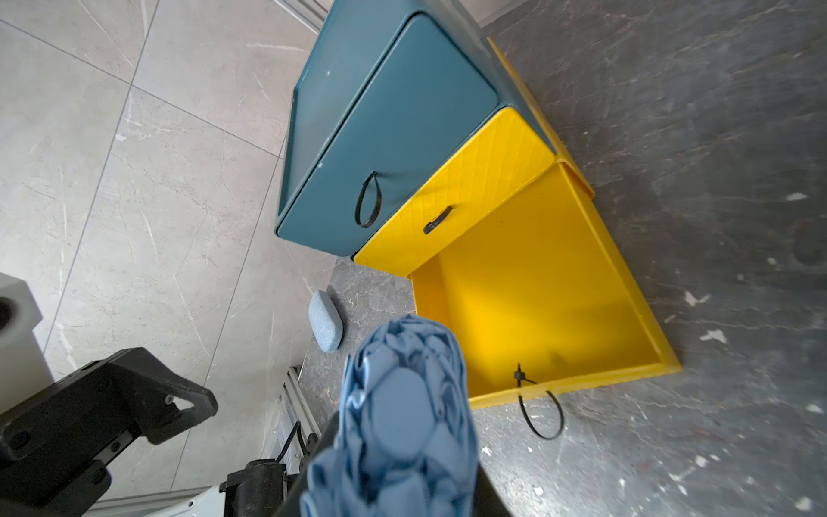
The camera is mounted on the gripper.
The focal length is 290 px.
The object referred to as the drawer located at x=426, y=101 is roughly 182mm long.
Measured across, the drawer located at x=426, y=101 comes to 71mm.
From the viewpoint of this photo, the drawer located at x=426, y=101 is 168mm away.
